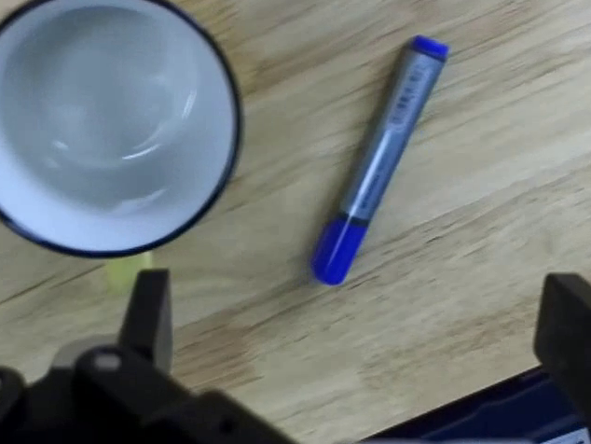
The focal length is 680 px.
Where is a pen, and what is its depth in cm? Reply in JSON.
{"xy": [383, 148], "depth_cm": 32.5}
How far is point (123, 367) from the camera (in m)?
0.11
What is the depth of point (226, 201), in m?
0.34
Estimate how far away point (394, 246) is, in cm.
36.7
